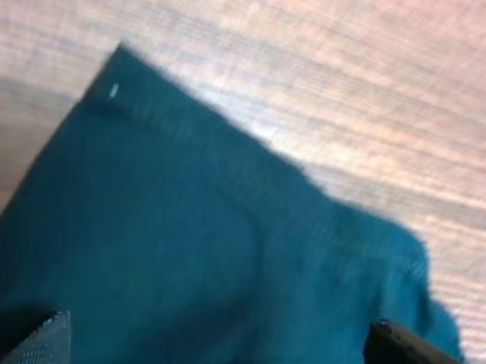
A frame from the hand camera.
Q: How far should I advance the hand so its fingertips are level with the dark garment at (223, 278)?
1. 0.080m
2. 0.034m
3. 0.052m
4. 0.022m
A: 2
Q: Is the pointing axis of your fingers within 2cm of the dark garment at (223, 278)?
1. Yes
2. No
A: 1
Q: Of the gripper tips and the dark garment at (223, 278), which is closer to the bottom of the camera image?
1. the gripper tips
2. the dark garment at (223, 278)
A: 1
